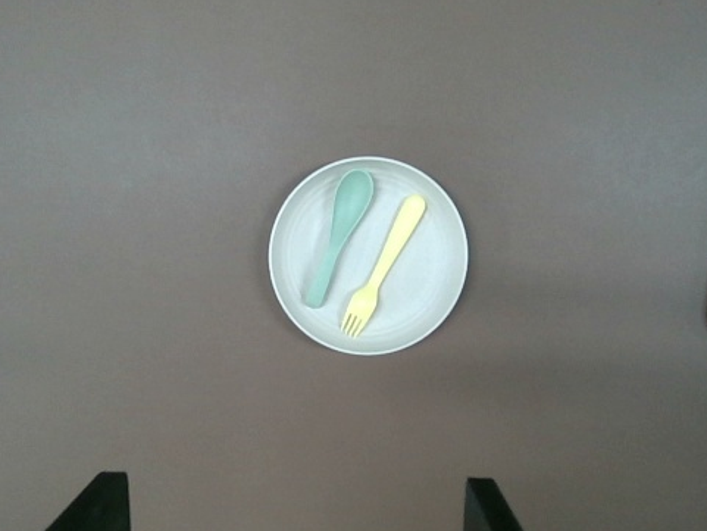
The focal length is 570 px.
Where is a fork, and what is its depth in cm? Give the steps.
Pixel: (363, 303)
Edges: (347, 335), (418, 194)
Size in pixels = √((418 − 347)² + (335 − 194)²) = 158 px
Actual size ≈ 16.1 cm
Depth = focal length × actual size / size in pixels = 570 × 16.1 / 158 = 58.1 cm
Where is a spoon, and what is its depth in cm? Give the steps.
Pixel: (356, 186)
Edges: (304, 302), (364, 171)
Size in pixels = √((364 − 304)² + (302 − 171)²) = 144 px
Actual size ≈ 14.7 cm
Depth = focal length × actual size / size in pixels = 570 × 14.7 / 144 = 58.2 cm
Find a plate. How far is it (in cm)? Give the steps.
Pixel: (419, 294)
Edges: (368, 156), (368, 355)
Size in pixels = 355 − 156 = 199 px
Actual size ≈ 20.2 cm
Depth = focal length × actual size / size in pixels = 570 × 20.2 / 199 = 57.9 cm
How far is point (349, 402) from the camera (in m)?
0.619
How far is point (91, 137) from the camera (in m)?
0.582
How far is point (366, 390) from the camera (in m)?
0.616
